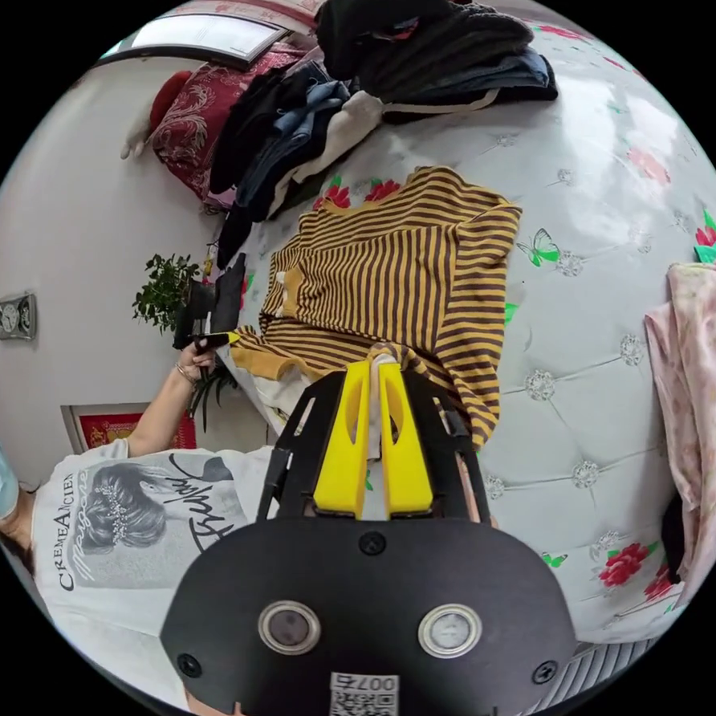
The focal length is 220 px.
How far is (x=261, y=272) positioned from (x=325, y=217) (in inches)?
12.72

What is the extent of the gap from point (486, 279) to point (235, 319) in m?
0.81

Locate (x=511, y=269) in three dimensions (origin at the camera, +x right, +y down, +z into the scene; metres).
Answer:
(0.174, -0.103, 0.210)

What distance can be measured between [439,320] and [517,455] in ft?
0.59

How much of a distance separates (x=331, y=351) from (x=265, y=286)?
0.39m

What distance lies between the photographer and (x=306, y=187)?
48.5cm

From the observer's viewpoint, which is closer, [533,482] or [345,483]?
[345,483]

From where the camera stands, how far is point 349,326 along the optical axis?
1.119ft

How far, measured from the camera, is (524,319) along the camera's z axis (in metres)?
0.20

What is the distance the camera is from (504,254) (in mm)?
204

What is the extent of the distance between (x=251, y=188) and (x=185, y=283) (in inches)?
25.40

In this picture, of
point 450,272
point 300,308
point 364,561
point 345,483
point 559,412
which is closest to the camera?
point 364,561

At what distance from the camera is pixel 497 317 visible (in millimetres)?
211

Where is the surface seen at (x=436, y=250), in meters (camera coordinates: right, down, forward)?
(0.101, -0.139, 0.262)

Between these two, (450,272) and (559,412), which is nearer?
(559,412)

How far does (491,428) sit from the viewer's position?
20.8cm

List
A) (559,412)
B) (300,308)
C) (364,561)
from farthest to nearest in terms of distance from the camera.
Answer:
1. (300,308)
2. (559,412)
3. (364,561)

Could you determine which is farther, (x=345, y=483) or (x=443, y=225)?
(x=443, y=225)

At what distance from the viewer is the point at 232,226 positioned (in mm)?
831

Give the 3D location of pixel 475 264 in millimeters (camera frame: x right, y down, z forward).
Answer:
(134, -108, 225)

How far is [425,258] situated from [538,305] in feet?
0.49

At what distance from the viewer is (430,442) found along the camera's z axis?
0.236 feet

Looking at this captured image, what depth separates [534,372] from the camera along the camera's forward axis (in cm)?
19.1
